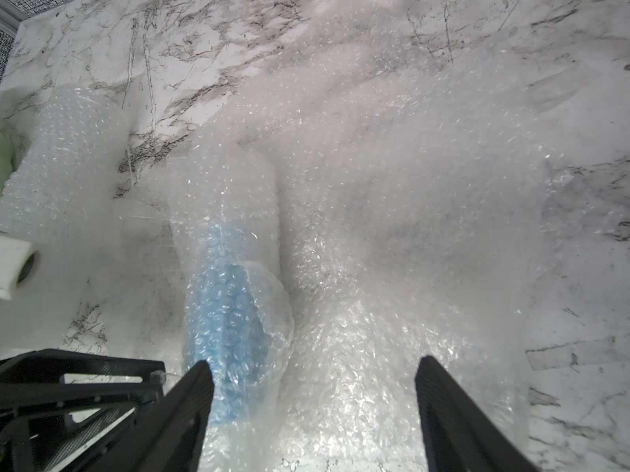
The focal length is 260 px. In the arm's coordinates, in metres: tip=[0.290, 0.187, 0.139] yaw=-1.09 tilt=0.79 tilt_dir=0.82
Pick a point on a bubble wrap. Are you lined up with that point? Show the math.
Bubble wrap: at (56, 200)
Spot straight below the gripper: (357, 341)
Offset right in the picture ≈ -0.279 m
Offset up in the picture ≈ 0.116 m
Picture right, in the arm's axes = (cos(yaw), sin(yaw)) = (cos(-1.09), sin(-1.09)) = (0.462, -0.887)
Picture up, in the arm's axes = (-sin(yaw), cos(yaw)) = (0.887, 0.462)
Move = offset right × picture right + offset up × picture up = -0.279 × (0.462, -0.887) + 0.116 × (0.887, 0.462) = (-0.026, 0.301) m
Goal = tip + move = (0.290, 0.187) + (-0.026, 0.301) = (0.264, 0.488) m
Length of the move = √((-0.026)² + 0.301²) = 0.302 m
Lined up (within 0.02 m)? 0.302 ≥ 0.02, so no
